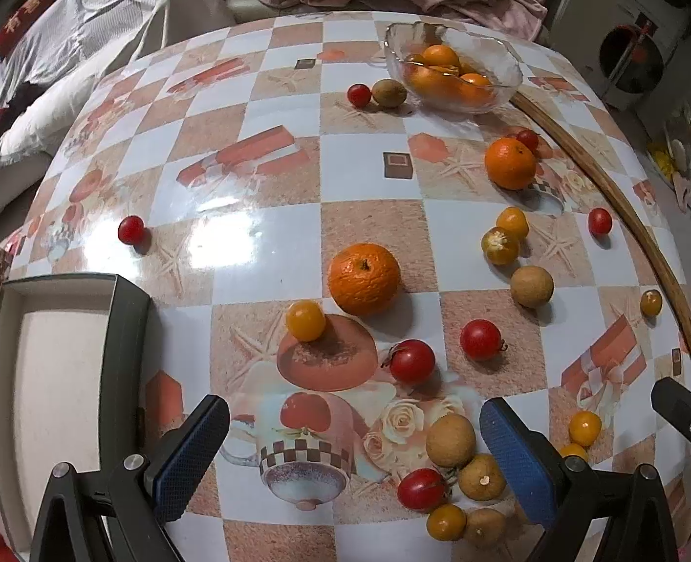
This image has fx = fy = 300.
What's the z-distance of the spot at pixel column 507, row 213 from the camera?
16.5 cm.
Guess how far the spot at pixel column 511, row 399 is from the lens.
14.2 cm.
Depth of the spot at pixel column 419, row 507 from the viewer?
11.1 cm.
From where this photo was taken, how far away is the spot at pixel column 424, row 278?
16.8 cm.
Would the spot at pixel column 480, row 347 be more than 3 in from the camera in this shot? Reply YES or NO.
YES.
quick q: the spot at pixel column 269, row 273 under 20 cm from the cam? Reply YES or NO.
YES.
